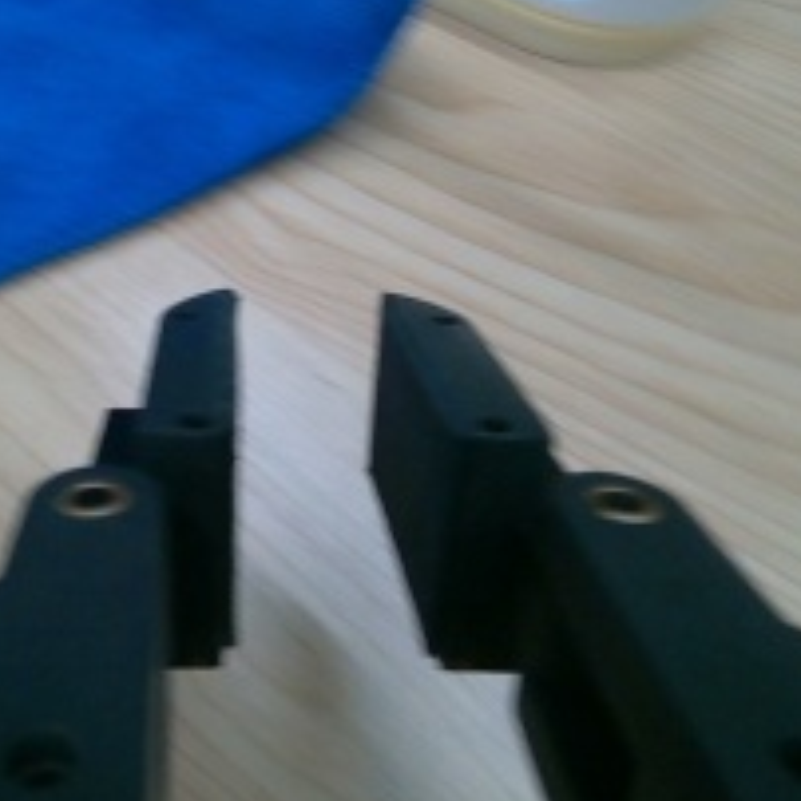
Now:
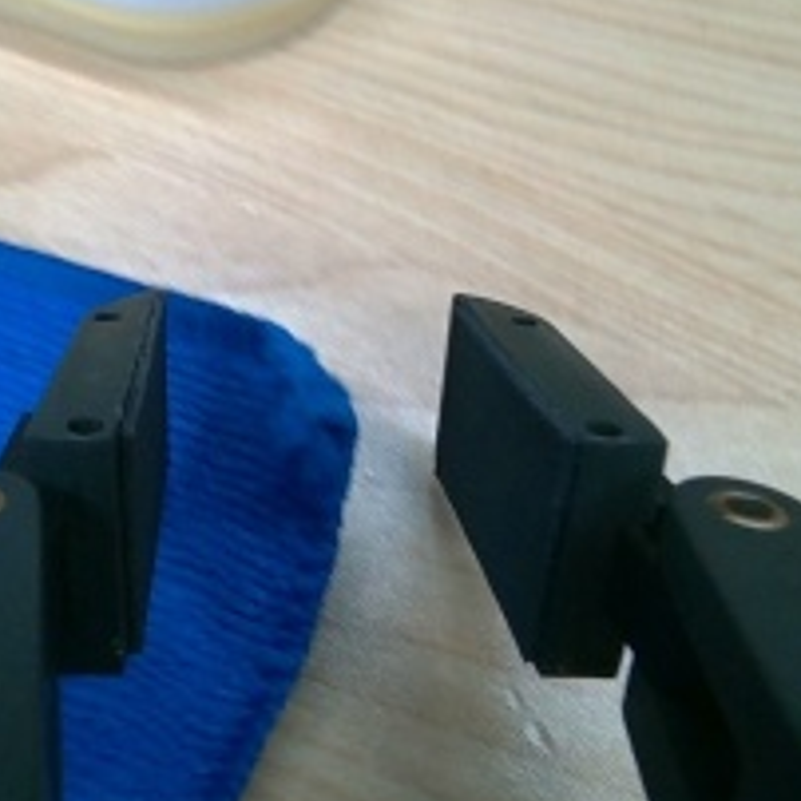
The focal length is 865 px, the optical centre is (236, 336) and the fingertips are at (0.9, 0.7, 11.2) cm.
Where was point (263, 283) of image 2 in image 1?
[637, 209]
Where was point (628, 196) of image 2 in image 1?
out of view
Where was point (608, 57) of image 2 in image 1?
out of view
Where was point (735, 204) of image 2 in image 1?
out of view
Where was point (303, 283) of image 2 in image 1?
[667, 215]
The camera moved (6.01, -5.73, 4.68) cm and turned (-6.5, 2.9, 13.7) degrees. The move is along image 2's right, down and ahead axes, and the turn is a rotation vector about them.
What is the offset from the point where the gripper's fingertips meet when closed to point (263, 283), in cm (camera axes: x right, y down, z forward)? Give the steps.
Match in image 1: (637, 209)
Lens distortion: small
With the camera's turn undone = (637, 209) rotated by (6.5, -2.9, -13.7) degrees = (543, 23)
Parallax in x = 543 - 263 = 280 px
Pixels from centre = 543 - 236 = 307 px
Depth = (focal length × move right - pixels from centre × move ahead) / parallax = (865 × 6.01 - 307 × 4.68) / 280 = (5198.65 - 1436.76) / 280 = 3761.89 / 280 = 13.4 cm
Right of the camera = (x - centre x) × depth / focal length = (263 - 236) × 13.4 / 865 = 0.4 cm
Down from the camera = (y - centre y) × depth / focal length = (283 - 336) × 13.4 / 865 = -0.8 cm
From the fingertips = (right, down, depth) - fingertips = (0.4, -0.8, 13.4) - (0.9, 0.7, 11.2) = (-0.5, -1.5, 2.2) cm
Would closing now pinch that exact spot? no
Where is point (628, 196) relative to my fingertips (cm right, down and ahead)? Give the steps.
Match in image 1: out of view, so can't triangulate
Estimated depth ≈ 13.6 cm
Right of the camera = (x - centre x) × depth / focal length = (628 - 236) × 13.6 / 865 = 6.2 cm
Down from the camera = (y - centre y) × depth / focal length = (196 - 336) × 13.6 / 865 = -2.2 cm
From the fingertips = (right, down, depth) - fingertips = (6.2, -2.2, 13.6) - (0.9, 0.7, 11.2) = (5.3, -2.9, 2.4) cm
Would closing now pinch that exact spot? no
